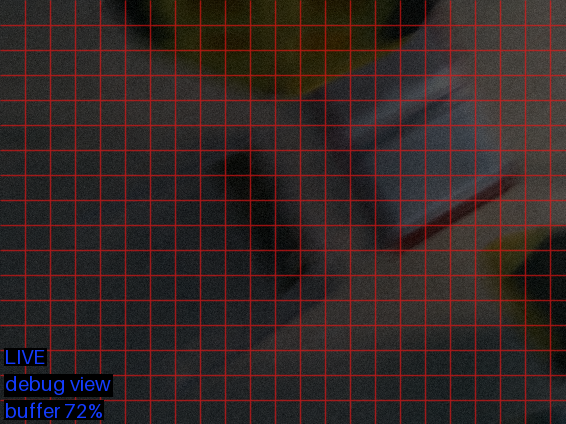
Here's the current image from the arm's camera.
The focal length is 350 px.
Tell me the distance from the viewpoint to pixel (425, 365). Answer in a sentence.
That's 26.0 centimetres.
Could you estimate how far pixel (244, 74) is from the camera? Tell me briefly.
Depth: 7.6 centimetres.
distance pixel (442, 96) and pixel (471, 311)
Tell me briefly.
Just about 16.1 centimetres.
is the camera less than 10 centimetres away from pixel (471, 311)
No
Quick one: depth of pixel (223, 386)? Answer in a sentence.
I'd say 24.4 centimetres.
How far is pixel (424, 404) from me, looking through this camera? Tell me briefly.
About 26.1 centimetres from the camera.
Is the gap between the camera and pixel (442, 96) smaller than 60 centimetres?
Yes
